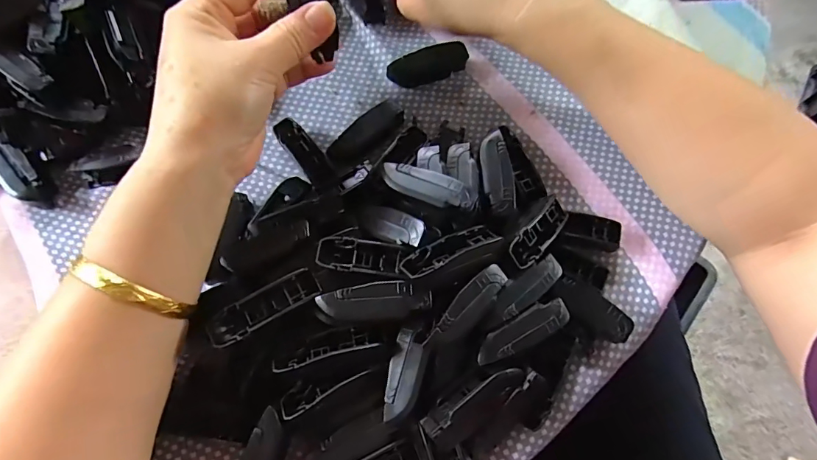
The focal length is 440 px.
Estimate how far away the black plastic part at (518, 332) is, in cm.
22.4
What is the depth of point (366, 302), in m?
0.21
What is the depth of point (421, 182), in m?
0.22
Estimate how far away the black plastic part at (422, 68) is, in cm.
30.2
